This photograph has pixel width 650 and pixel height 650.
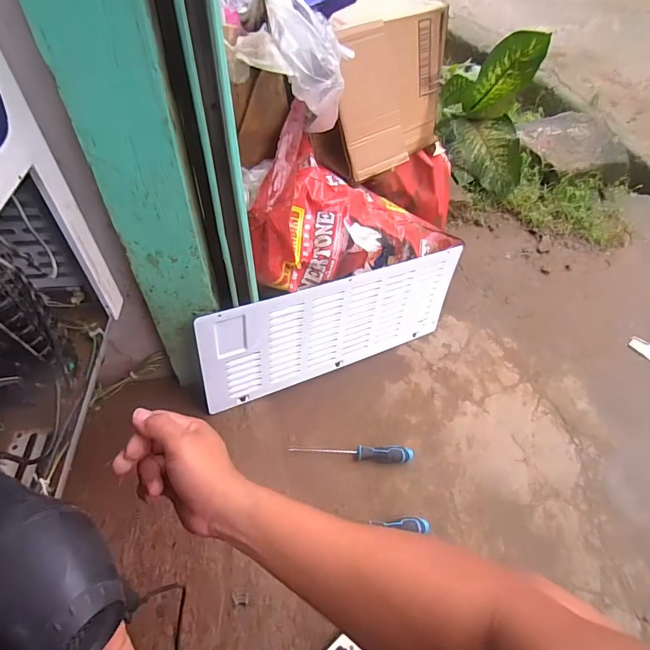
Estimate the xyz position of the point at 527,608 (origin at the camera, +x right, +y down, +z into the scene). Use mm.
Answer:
(140, 197, 286)

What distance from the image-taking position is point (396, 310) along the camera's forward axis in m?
0.954

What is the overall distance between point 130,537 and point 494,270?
1.178m

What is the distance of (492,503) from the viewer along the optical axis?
81.6 centimetres

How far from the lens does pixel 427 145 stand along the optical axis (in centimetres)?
109.1

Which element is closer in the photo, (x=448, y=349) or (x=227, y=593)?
(x=227, y=593)

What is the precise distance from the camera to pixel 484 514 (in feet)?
2.623

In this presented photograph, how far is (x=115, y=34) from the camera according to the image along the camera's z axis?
0.402 m

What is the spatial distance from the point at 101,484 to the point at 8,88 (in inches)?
24.23

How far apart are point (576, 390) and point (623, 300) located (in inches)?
15.93

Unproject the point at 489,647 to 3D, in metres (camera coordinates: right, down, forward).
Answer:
(0.115, 0.226, 0.288)

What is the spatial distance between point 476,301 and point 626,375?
0.409m

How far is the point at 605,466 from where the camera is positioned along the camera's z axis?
0.899 m

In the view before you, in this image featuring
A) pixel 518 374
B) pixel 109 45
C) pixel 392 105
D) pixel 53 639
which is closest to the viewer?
pixel 53 639

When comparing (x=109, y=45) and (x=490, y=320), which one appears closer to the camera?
(x=109, y=45)

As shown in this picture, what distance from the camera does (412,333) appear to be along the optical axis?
105.6cm

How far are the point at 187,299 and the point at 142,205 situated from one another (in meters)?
0.182

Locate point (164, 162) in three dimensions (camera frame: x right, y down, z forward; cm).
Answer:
(-19.6, -19.7, 50.1)

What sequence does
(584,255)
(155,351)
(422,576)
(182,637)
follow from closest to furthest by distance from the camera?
1. (422,576)
2. (182,637)
3. (155,351)
4. (584,255)

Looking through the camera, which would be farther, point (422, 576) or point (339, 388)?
point (339, 388)

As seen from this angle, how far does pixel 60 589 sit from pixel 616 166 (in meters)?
2.011

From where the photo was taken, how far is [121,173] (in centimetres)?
50.3

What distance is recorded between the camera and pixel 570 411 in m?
0.971
